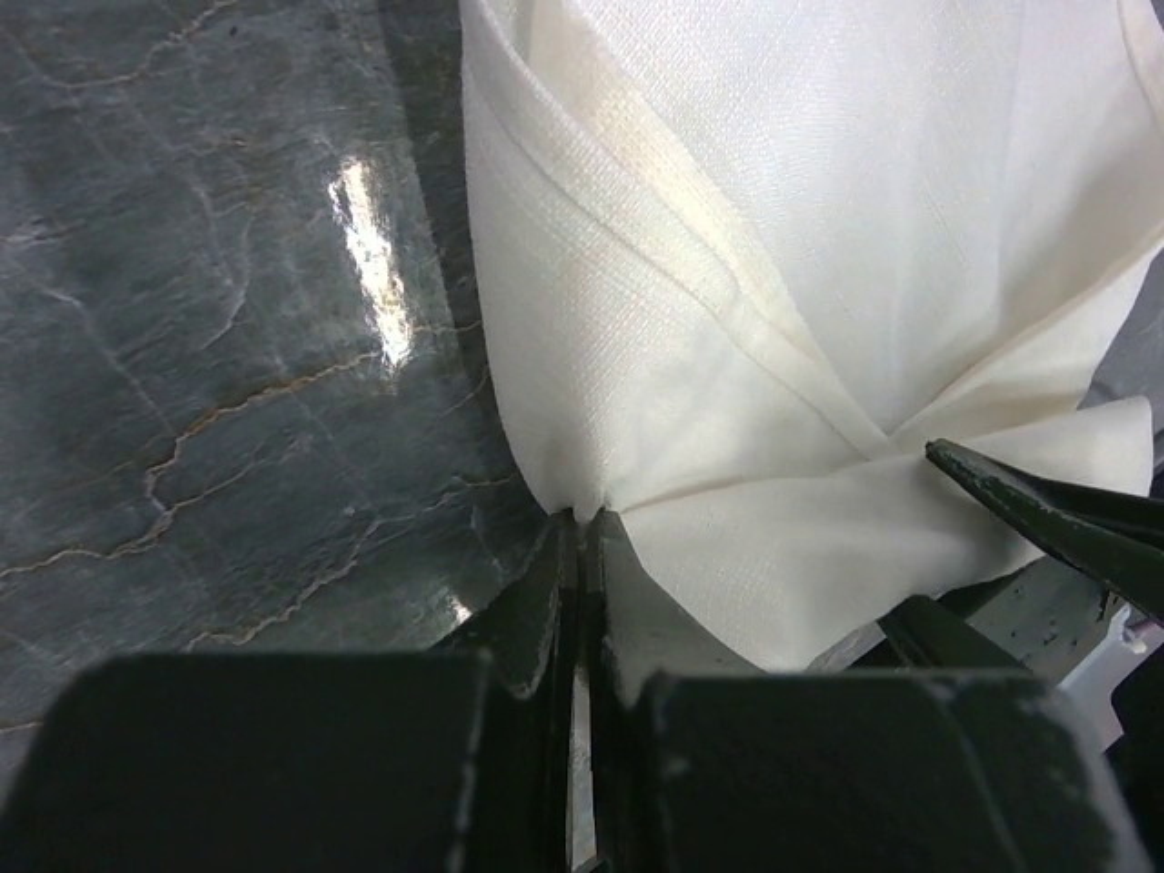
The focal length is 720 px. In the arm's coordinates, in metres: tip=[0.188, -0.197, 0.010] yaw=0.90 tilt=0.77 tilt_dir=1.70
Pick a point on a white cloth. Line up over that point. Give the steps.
White cloth: at (793, 244)
Spot straight below the gripper: (573, 520)
Gap right in the picture ≈ 0.058 m
Gap up in the picture ≈ 0.055 m
Picture right, in the arm's axes = (cos(yaw), sin(yaw)) = (cos(0.90), sin(0.90)) = (0.622, 0.783)
Picture up, in the arm's axes = (-sin(yaw), cos(yaw)) = (-0.783, 0.622)
Move = gap right × picture right + gap up × picture up = 0.058 × (0.622, 0.783) + 0.055 × (-0.783, 0.622) = (-0.007, 0.080) m
New position = tip + move = (0.188, -0.197) + (-0.007, 0.080) = (0.181, -0.117) m
Distance to move = √((-0.007)² + 0.080²) = 0.080 m
Lined up before moving (within 0.02 m)? 0.080 ≥ 0.02, so no
